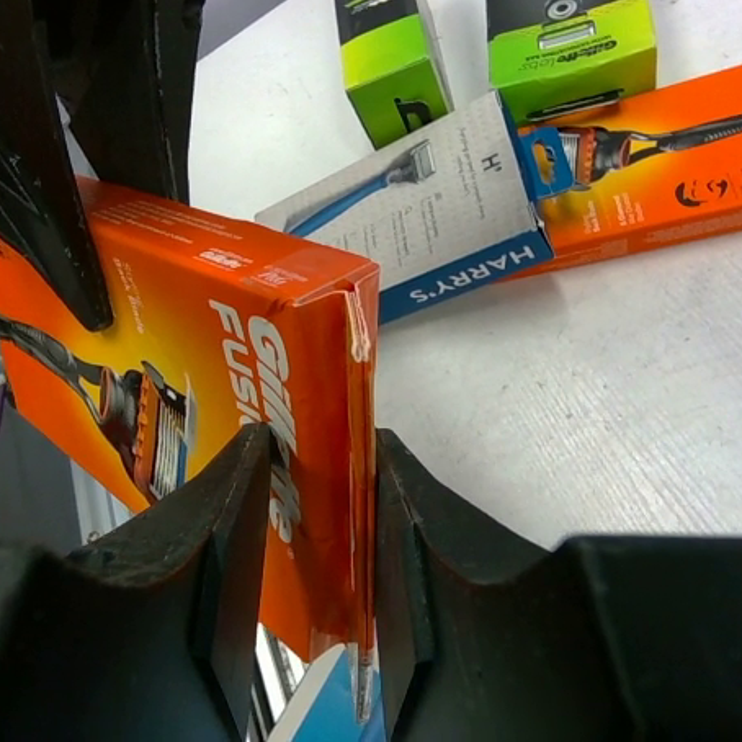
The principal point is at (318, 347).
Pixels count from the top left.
Tell me the coordinates of the orange pack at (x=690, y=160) in the camera's frame of reference, where the axes are x right, y down, z forward, in centimeters. Answer: (21.1, -10.6, 36.2)
